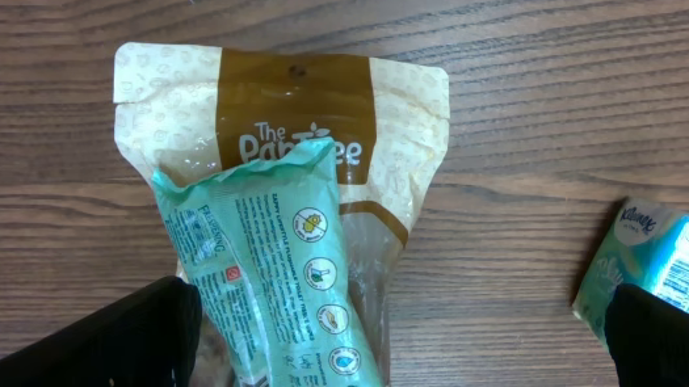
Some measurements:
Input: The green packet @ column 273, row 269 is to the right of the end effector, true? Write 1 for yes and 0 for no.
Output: 0
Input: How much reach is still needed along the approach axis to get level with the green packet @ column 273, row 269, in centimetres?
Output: 5.4 centimetres
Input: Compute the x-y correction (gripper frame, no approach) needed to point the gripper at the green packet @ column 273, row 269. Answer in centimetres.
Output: left: 4.7 centimetres, down: 3.9 centimetres
